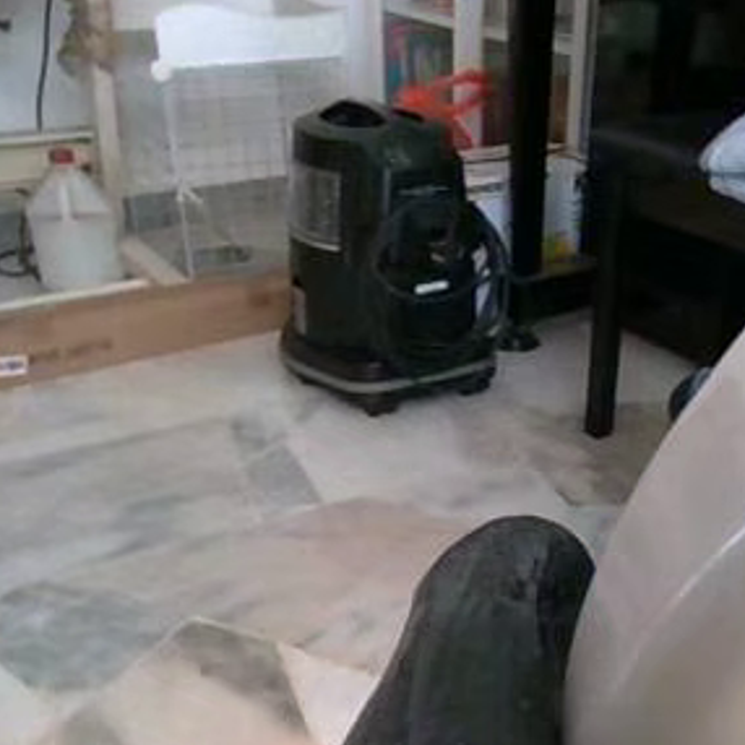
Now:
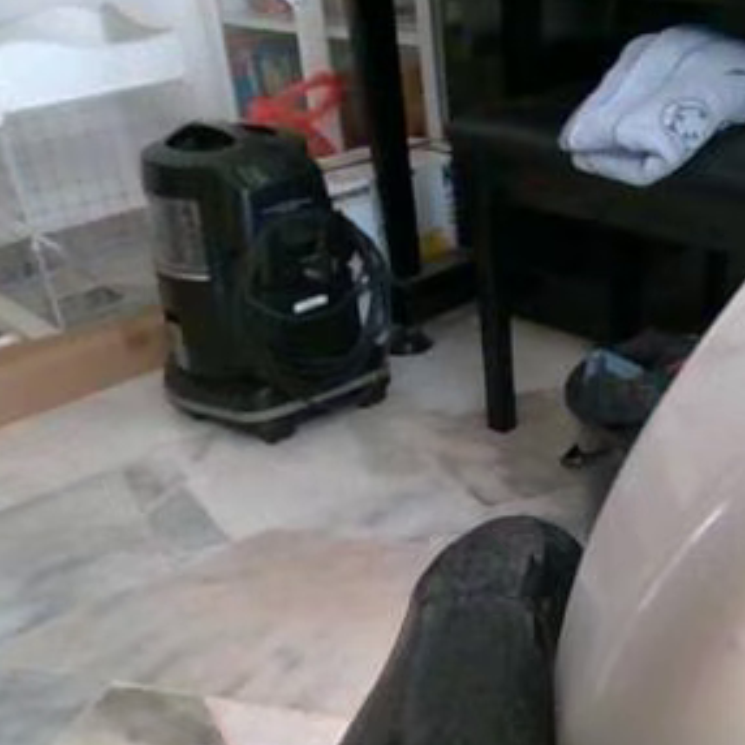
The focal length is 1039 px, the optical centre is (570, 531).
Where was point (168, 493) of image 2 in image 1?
[269, 448]
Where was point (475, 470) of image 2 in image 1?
[565, 470]
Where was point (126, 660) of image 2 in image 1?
[208, 598]
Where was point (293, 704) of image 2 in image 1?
[360, 664]
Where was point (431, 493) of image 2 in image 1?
[518, 486]
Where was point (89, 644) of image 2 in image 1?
[177, 577]
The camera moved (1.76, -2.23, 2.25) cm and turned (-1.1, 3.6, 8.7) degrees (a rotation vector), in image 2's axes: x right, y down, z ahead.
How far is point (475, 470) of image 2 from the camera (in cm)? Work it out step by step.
In image 1: (565, 470)
Lens distortion: small
Without the rotation = (565, 470) rotated by (1.1, -3.6, -8.7) degrees = (489, 456)
Shift in x = 489 - 475 = 14 px
Pixels from centre = 489 - 570 = -81 px
Depth = (focal length * move right - pixels from centre * move ahead) / shift = (1039 * 1.76 - (-81) * 2.25) / 14 = (1828.64 - (-182.25)) / 14 = 2010.89 / 14 = 143.6 cm
